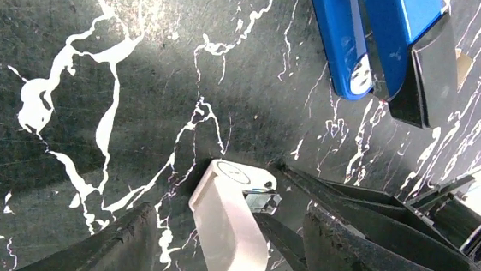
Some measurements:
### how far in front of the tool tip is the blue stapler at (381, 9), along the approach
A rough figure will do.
0.07m

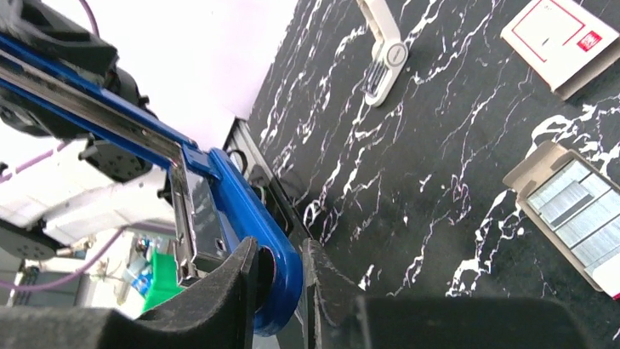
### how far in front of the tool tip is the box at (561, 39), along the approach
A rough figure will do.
0.13m

